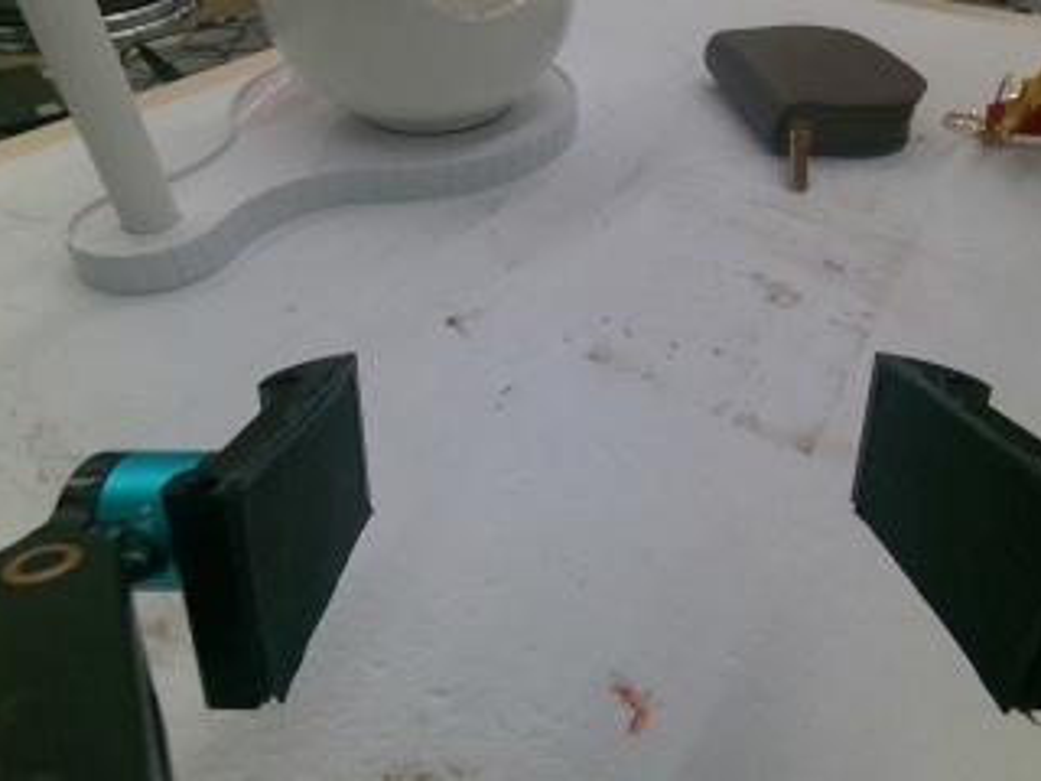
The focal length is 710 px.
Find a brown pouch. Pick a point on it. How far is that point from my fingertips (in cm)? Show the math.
Where the fingertips would meet: pixel (610, 437), depth ~ 11.4 cm
Brown pouch: pixel (801, 73), depth ~ 34.5 cm
Ahead = object depth - fingertip depth = 34.5 - 11.4 = 23.1 cm
Right of the fingertips ~ 11.4 cm
Down from the fingertips ~ -16.3 cm
Total distance = sqrt(ahead**2 + right**2 + down**2) = sqrt(23.1**2 + 11.4**2 + (-16.3)**2) = 30.5 cm
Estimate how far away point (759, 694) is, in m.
0.15
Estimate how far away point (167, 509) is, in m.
0.07
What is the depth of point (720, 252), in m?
0.28
